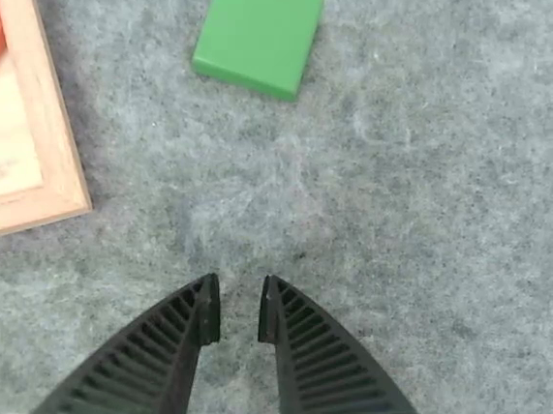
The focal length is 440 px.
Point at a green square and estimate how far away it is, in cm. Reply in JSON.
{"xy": [260, 38], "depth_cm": 14.3}
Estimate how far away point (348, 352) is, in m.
0.098
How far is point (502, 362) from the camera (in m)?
0.158
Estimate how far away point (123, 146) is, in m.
0.144
